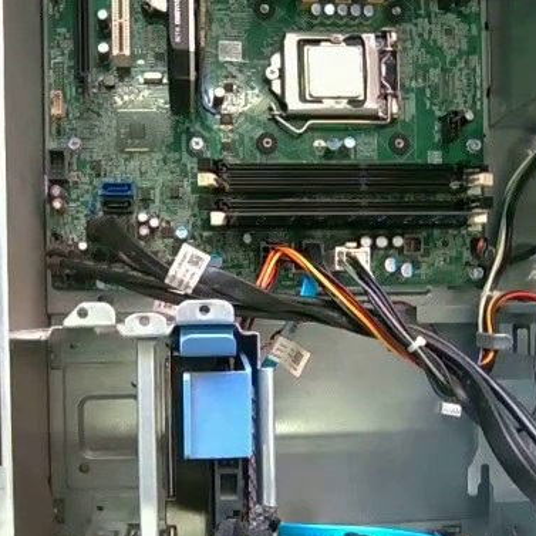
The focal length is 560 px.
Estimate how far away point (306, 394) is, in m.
0.333
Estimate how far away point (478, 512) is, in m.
0.338
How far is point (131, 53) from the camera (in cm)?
30.7
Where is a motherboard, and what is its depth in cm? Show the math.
Position in the image: (240, 117)
Edge pixels: (49, 132), (482, 132)
Span in pixels = 482 - 49 = 433 px
Physical span: about 24.4 cm
Depth = focal length * physical span / span in pixels = 560 * 24.4 / 433 = 31.6 cm
